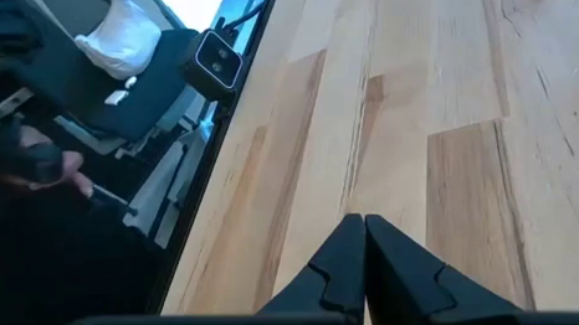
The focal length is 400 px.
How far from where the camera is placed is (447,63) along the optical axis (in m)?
0.236

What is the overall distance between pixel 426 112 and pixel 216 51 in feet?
0.698

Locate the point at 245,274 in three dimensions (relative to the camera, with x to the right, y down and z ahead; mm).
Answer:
(-25, 67, 242)

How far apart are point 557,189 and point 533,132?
3.3 centimetres

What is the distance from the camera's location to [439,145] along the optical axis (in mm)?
207

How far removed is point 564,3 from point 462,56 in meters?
0.060

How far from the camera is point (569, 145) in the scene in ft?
0.534

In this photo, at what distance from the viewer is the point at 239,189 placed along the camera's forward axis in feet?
0.971

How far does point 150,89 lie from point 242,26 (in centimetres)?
122.8

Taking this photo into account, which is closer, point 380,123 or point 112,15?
point 380,123

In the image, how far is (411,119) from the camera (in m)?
0.229

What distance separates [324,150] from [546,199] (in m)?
0.135

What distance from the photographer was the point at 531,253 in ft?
0.489

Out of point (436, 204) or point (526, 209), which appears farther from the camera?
point (436, 204)

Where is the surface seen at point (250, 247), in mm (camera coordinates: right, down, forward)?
(-23, 53, 253)

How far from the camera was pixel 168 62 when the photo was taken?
1576mm

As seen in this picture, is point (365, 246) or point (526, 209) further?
point (526, 209)

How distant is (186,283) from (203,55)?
7.53 inches

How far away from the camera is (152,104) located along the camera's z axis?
152.2cm

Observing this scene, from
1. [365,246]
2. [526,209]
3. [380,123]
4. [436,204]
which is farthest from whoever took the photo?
[380,123]

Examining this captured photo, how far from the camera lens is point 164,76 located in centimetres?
155.7

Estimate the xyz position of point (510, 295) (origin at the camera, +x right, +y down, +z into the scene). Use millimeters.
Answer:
(84, 51, 146)

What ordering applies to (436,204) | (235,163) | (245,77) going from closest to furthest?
1. (436,204)
2. (235,163)
3. (245,77)
